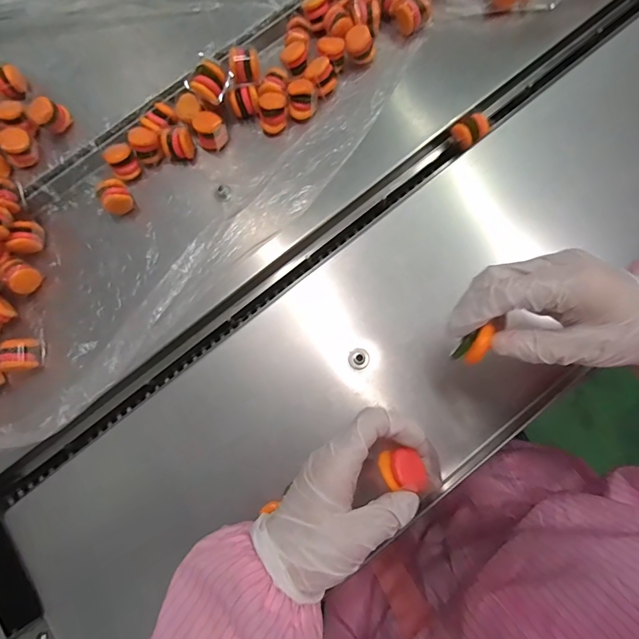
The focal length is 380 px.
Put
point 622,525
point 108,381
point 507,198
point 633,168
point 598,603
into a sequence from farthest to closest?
point 507,198 > point 633,168 > point 108,381 > point 622,525 > point 598,603

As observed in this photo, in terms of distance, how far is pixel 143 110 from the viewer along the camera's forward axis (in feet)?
1.380

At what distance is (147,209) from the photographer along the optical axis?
0.420 meters

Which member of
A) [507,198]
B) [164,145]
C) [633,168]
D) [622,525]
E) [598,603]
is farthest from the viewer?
[507,198]

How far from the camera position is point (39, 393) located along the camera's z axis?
1.239 ft

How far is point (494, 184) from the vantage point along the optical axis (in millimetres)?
1807

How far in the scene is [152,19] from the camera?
439 mm

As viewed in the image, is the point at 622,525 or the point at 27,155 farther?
the point at 27,155

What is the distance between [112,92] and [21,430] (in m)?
0.367

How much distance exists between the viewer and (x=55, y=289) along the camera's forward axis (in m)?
0.407

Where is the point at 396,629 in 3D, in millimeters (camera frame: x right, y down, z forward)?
(70, 280, 345)

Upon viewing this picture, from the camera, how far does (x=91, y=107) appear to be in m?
0.426

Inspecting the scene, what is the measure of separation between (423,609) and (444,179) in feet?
6.094

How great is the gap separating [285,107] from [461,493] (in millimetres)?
464

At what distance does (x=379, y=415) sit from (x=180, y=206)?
318 mm

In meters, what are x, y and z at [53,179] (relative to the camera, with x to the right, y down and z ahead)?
(-0.290, -0.152, 0.417)

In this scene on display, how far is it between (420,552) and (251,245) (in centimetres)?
36.5

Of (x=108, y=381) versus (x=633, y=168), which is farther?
(x=633, y=168)

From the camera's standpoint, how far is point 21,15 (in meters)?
0.437

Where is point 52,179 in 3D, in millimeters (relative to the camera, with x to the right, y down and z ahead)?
(-292, -153, 417)

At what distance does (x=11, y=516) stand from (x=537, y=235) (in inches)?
83.54

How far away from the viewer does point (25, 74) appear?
0.435m

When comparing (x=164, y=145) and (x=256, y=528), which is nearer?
(x=256, y=528)
